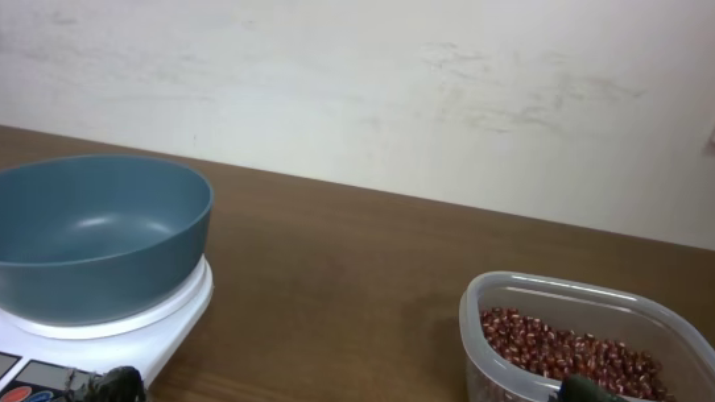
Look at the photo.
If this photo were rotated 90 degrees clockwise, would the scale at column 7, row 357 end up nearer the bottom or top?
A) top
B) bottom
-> A
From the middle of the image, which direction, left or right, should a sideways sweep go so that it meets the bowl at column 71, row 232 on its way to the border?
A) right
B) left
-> B
